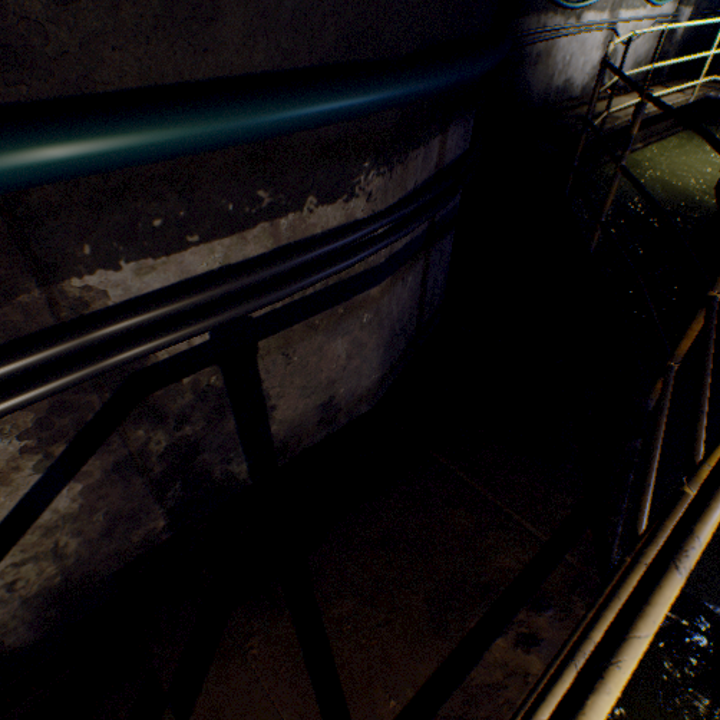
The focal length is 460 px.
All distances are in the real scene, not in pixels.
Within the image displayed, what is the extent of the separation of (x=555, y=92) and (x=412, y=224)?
8090mm

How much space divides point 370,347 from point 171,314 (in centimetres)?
111

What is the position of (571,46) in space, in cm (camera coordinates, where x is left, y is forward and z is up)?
(-362, 769, 537)

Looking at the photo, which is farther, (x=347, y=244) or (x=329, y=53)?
(x=347, y=244)

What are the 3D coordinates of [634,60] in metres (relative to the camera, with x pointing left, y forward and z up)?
(-5.70, 9.29, 6.21)

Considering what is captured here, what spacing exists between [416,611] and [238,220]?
160cm

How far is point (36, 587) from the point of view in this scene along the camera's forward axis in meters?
1.72

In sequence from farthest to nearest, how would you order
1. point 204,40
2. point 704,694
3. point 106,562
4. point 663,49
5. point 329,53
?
point 663,49 > point 704,694 > point 106,562 > point 329,53 > point 204,40

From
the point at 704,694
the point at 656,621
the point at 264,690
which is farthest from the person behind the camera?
the point at 704,694

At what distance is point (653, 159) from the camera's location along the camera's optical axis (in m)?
8.83

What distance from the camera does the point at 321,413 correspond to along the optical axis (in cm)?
233

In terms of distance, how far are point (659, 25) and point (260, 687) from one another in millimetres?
12774

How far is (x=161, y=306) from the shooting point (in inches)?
53.2

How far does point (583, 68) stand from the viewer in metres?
8.24

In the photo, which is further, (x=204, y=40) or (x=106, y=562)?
(x=106, y=562)

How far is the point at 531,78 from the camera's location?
733cm

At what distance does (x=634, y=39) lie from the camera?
28.6ft

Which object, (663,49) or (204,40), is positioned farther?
(663,49)

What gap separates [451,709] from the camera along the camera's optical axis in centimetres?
158

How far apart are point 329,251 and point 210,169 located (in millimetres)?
497

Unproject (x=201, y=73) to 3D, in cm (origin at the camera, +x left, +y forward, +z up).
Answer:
(39, 115, 71)

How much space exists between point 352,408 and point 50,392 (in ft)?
4.83

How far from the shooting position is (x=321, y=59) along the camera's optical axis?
1.33 metres
